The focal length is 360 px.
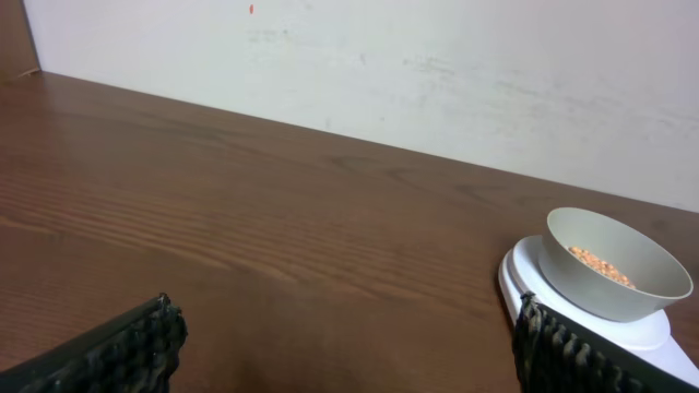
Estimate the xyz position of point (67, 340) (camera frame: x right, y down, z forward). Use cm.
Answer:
(-19.3, 9.7, 23.8)

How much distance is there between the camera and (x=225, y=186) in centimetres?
42.2

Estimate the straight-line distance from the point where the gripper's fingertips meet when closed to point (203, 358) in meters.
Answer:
0.197

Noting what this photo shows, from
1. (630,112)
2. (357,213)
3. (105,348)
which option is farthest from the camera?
(630,112)

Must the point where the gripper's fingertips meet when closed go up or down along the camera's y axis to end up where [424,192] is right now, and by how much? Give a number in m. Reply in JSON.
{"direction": "up", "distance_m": 0.039}

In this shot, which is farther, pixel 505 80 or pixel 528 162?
pixel 528 162

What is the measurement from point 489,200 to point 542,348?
465mm

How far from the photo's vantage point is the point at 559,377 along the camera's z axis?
0.081 m

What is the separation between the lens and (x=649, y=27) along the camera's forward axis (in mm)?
507

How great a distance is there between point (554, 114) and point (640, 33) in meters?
0.151

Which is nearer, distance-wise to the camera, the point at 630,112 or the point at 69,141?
the point at 69,141

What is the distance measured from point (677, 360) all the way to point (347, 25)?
539mm

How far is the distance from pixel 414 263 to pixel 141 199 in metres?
0.295

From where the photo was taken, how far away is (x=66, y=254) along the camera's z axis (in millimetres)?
293

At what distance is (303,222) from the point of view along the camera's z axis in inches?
15.49

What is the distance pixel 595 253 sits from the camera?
0.372 metres

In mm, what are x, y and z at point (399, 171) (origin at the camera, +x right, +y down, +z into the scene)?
(72, -37, 544)

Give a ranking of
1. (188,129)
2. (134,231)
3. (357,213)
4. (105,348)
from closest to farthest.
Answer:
(105,348), (134,231), (357,213), (188,129)

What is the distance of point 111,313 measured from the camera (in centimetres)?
25.8

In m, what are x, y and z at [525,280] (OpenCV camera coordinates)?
(0.163, 0.078, 0.331)

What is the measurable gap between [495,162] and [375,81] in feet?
0.839

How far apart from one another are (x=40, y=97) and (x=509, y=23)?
693mm

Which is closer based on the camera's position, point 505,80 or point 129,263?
point 129,263

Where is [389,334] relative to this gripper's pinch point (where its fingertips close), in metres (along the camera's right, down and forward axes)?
(0.032, 0.080, 0.197)

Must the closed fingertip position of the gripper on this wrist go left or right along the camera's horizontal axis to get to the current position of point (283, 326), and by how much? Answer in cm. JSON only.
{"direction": "left", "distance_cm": 5.3}

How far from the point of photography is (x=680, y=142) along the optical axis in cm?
58.9

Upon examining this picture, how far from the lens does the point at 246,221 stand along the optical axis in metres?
0.376
